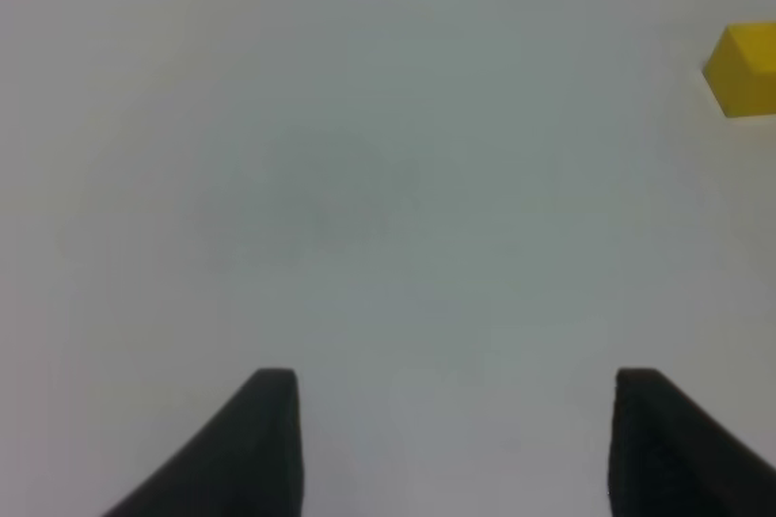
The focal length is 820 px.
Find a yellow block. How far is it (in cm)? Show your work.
Pixel: (757, 69)
Edge pixels: (756, 25), (761, 114)
Span in the image = √((761 - 756)² + (114 - 25)²) = 89 px
Physical span ≈ 5.1 cm
Distance = focal length · physical span / span in the image = 820 · 5.1 / 89 = 47.0 cm
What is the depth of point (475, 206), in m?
0.436
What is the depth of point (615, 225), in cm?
43.3
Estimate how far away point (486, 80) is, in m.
0.492
